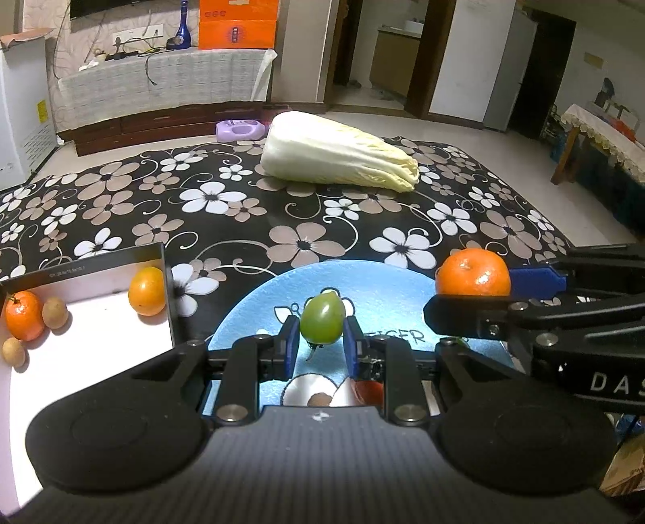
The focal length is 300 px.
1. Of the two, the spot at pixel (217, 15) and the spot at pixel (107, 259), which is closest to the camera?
spot at pixel (107, 259)
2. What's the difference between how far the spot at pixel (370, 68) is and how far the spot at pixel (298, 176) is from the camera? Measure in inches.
106.5
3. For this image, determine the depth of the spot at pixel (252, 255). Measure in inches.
10.8
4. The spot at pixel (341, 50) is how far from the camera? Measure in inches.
108.1
